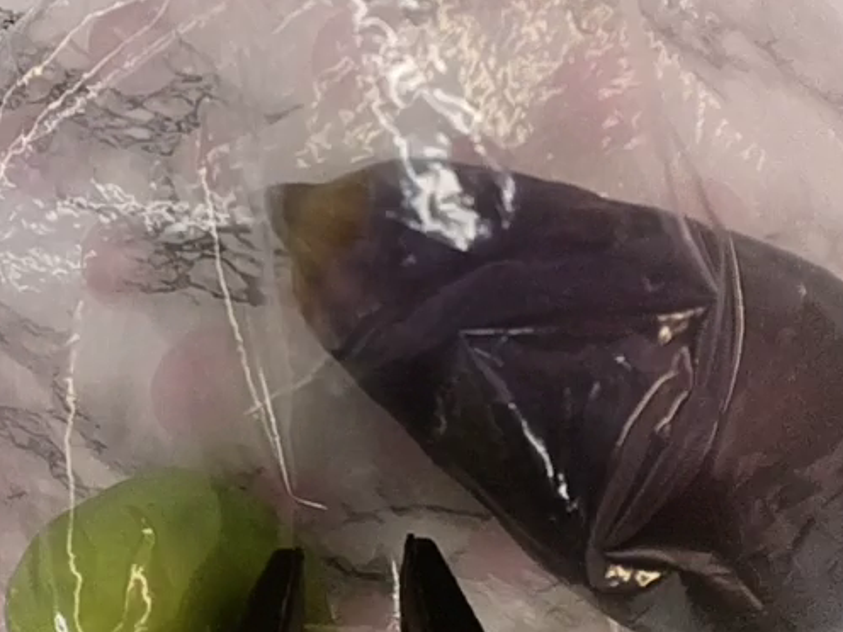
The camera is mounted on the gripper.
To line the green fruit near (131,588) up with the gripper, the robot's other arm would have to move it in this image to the right.
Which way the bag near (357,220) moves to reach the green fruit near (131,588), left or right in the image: left.
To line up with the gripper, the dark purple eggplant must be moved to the left in this image.
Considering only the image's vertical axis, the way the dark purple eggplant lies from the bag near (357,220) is down.
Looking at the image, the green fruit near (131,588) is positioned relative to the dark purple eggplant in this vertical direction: down.
